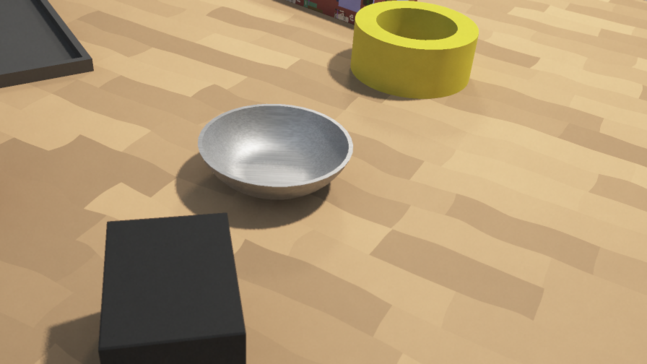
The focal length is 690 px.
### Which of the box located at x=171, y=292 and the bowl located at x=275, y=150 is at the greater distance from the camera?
the bowl

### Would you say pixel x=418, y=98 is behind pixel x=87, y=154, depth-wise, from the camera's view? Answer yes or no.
yes

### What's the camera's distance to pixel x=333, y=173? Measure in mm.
459 mm

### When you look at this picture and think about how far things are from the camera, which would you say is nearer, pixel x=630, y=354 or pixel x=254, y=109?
pixel x=630, y=354

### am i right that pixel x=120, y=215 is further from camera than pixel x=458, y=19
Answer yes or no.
no

